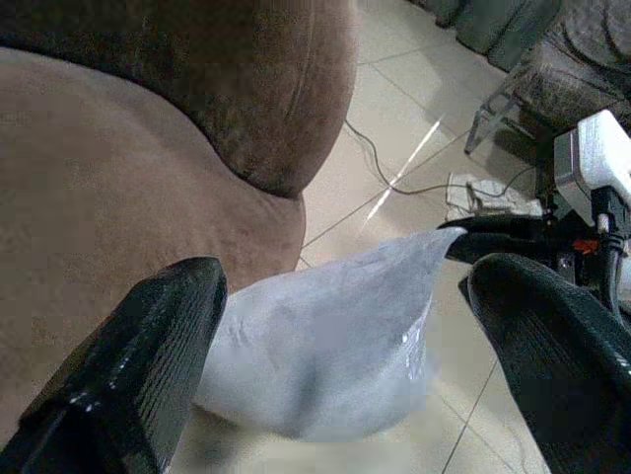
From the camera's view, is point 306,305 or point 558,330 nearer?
point 558,330

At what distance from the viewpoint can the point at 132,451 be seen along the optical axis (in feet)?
0.199

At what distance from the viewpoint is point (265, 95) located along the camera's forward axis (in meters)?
0.494

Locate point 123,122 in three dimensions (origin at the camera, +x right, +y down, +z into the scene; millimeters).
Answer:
(-262, -153, 539)

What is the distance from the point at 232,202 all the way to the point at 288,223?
0.290ft

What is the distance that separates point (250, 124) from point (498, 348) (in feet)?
1.574

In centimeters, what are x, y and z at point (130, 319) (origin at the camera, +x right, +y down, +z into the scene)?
(-3.1, 1.3, 6.7)

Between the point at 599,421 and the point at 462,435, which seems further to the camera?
the point at 462,435

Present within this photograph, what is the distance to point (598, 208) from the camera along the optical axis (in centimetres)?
18.3

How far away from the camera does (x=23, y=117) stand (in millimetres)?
469

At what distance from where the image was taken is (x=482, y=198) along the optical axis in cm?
143.4

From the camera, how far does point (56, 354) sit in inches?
13.81

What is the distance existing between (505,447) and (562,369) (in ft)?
3.423

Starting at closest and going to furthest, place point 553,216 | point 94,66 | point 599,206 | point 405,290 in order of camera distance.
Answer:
point 599,206 → point 553,216 → point 405,290 → point 94,66

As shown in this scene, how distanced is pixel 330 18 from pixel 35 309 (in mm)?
427

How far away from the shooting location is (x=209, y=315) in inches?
3.68

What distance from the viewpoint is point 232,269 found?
479 mm

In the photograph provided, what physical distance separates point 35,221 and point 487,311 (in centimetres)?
43.2

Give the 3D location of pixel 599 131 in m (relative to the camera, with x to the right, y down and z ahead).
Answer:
(0.134, -0.051, 0.194)

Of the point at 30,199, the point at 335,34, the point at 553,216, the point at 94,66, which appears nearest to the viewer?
the point at 553,216

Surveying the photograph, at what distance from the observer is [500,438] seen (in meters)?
0.936

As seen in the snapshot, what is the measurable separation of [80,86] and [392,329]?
53.6 centimetres

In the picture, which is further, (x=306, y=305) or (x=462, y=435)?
(x=462, y=435)
